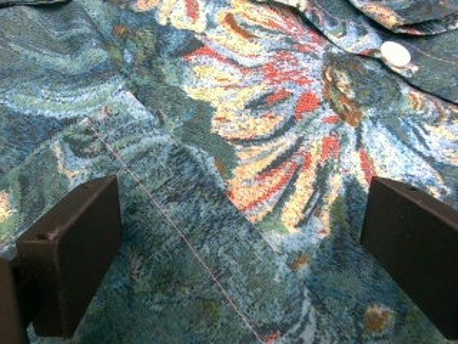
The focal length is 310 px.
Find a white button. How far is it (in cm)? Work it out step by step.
Location: (394, 53)
Endpoints: (382, 54), (410, 54)
Size in the image = 410 − 382 = 28 px
Actual size ≈ 1.1 cm
Distance = focal length × actual size / size in the image = 310 × 1.1 / 28 = 12.2 cm
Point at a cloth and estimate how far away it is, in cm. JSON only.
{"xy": [236, 102], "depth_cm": 10.5}
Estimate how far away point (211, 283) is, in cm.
8.3
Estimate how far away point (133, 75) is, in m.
0.112
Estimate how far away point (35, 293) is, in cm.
6.0
